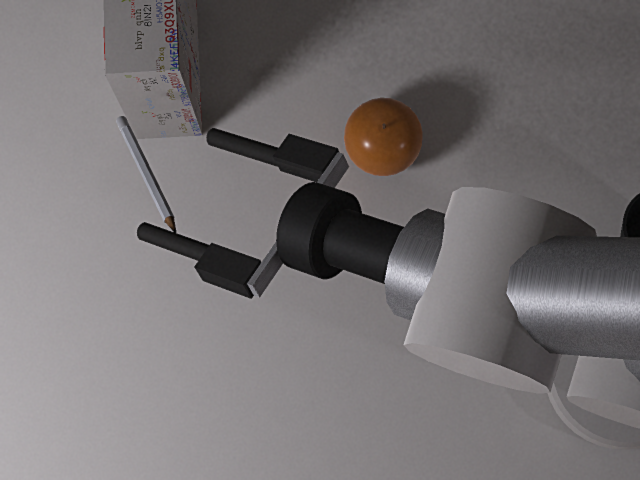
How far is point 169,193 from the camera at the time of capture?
1.577 metres

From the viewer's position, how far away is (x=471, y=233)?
1.156 m

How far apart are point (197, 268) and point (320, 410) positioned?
1.000 ft

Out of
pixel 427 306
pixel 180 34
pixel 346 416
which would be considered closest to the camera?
pixel 427 306

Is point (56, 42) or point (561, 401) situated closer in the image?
point (561, 401)

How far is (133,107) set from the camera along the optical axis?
1.481 metres

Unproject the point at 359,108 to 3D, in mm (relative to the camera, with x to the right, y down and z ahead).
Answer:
(35, -118, 1537)

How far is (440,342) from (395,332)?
408 mm

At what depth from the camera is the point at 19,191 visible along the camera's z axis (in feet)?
5.185

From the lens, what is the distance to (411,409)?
1534 mm

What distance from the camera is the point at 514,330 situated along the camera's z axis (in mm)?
1134

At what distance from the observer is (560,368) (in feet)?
4.933

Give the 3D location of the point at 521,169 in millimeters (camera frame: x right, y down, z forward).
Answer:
(185, -65, 1574)

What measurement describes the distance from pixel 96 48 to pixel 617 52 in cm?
48.5

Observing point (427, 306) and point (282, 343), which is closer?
point (427, 306)

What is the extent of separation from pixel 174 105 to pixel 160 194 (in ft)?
0.532

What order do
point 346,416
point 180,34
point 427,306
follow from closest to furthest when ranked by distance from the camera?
1. point 427,306
2. point 180,34
3. point 346,416

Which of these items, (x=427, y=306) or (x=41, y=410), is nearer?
(x=427, y=306)

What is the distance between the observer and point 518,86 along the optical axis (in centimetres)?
158.9

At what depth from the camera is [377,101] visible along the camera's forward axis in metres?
1.533

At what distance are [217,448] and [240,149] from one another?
1.049 feet

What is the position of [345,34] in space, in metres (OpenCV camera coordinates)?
(0.024, -0.192, 1.603)

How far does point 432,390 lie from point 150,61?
0.396 metres
